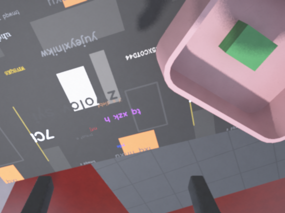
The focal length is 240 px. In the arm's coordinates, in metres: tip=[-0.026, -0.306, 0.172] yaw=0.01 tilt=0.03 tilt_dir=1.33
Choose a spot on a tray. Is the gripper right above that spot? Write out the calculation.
Tray: at (222, 72)
Going straight down, the gripper lands at: (120, 71)
Offset right in the image: about 0.095 m
Offset up in the image: about 0.000 m
Image right, in the arm's axes = (cos(yaw), sin(yaw)) = (cos(0.01), sin(0.01)) = (1.000, 0.010)
Image up, in the arm's axes = (-sin(yaw), cos(yaw)) = (-0.010, 1.000)
Move = offset right * image right + offset up * image up = 0.095 * (1.000, 0.010) + 0.000 * (-0.010, 1.000) = (0.095, 0.001) m
Goal = tip + move = (-0.026, -0.306) + (0.095, 0.001) = (0.069, -0.305) m
Distance to move = sqrt(0.095^2 + 0.001^2) = 0.095 m
Lined up (within 0.02 m)? 0.095 >= 0.02, so no
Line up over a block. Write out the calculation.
Block: at (247, 45)
Going straight down, the gripper lands at: (120, 71)
Offset right in the image: about 0.102 m
Offset up in the image: about 0.031 m
Image right, in the arm's axes = (cos(yaw), sin(yaw)) = (cos(0.01), sin(0.01)) = (1.000, 0.010)
Image up, in the arm's axes = (-sin(yaw), cos(yaw)) = (-0.010, 1.000)
Move = offset right * image right + offset up * image up = 0.102 * (1.000, 0.010) + 0.031 * (-0.010, 1.000) = (0.102, 0.032) m
Goal = tip + move = (-0.026, -0.306) + (0.102, 0.032) = (0.076, -0.274) m
Distance to move = sqrt(0.102^2 + 0.032^2) = 0.107 m
Already lined up (within 0.02 m)? 0.107 >= 0.02, so no
